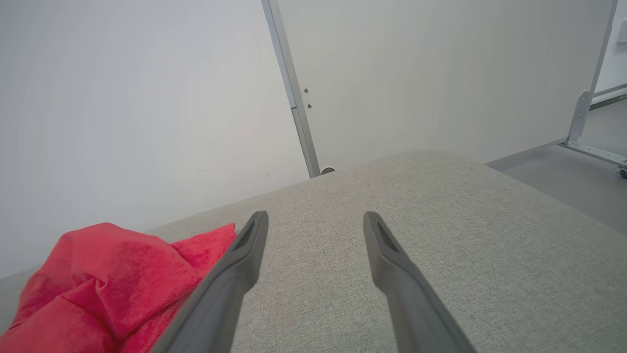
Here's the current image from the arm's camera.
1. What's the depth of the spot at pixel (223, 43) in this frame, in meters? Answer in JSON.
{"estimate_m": 0.467}
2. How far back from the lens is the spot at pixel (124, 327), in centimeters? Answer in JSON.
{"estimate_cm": 18.8}
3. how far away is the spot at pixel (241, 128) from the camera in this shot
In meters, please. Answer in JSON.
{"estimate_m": 0.545}
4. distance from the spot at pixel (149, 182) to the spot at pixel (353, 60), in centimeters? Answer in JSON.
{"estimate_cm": 56.7}
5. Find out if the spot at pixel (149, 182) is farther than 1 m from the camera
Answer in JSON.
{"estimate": false}
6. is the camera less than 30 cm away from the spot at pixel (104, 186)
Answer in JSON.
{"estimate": false}
